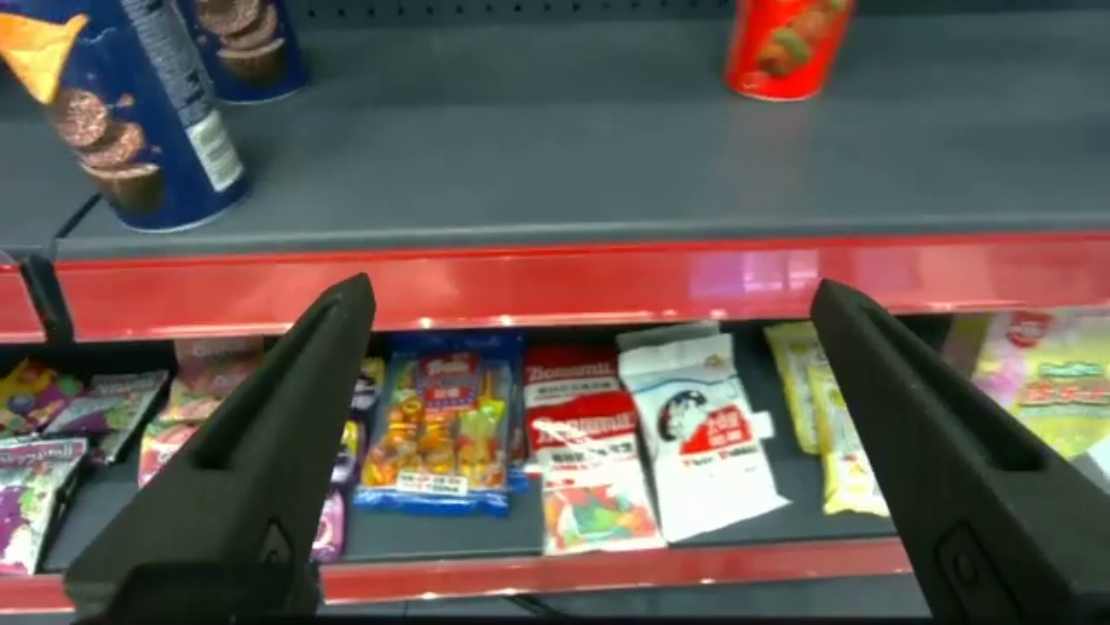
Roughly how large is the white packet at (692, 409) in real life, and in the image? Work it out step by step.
Actual size ≈ 20.0 cm
Endpoints: (673, 345), (727, 524)
Apparent size = √((727 − 673)² + (524 − 345)²) = 187 px
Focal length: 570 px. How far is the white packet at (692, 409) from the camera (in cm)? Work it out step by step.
Distance from the camera = focal length × actual size ÷ apparent size = 570 × 20.0 ÷ 187 = 61.0 cm
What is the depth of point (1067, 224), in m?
0.280
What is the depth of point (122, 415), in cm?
65.2
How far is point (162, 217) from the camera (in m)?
0.276
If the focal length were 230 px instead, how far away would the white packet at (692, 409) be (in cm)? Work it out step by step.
Distance from the camera = focal length × actual size ÷ apparent size = 230 × 20.0 ÷ 187 = 24.6 cm
